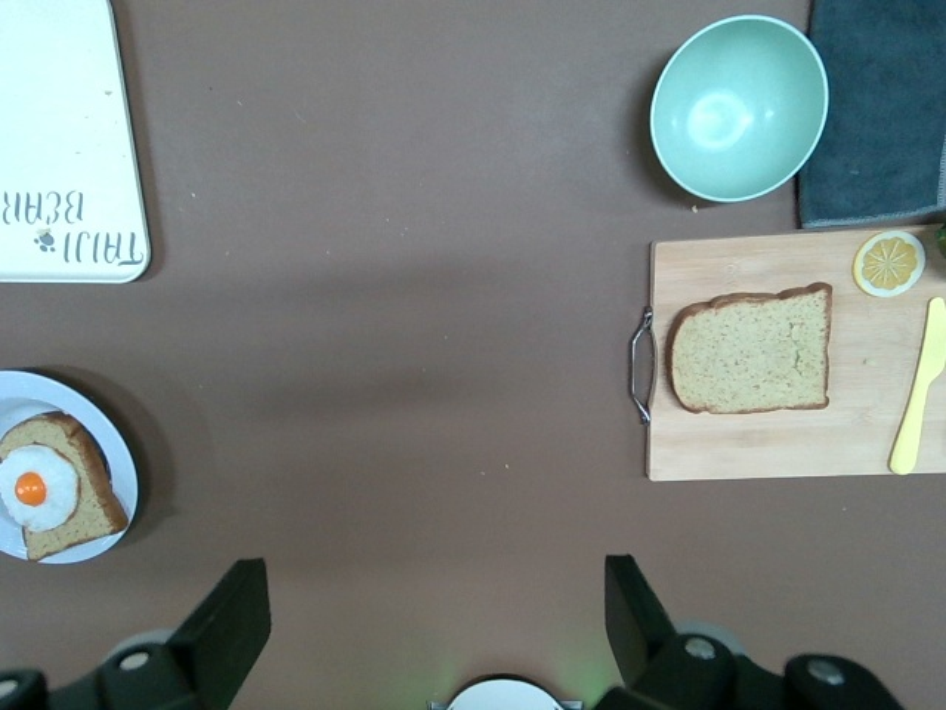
Prompt: For a person facing the camera, which one is on their left, the lemon slice at [892, 258] or the bread at [747, 354]?
Response: The lemon slice

Prompt: If a robot correctly reported which side of the lemon slice at [892, 258] the bread at [747, 354] is on, what did it report, right or left?
Response: Left

Prompt: If this photo were printed across a two-page spread, which page would the plate at [27, 392] be on, right or left?
Response: Left

Prompt: Scanning sideways across the image, starting from which edge, right or left, would the plate at [27, 392] turn up later?
Response: Right

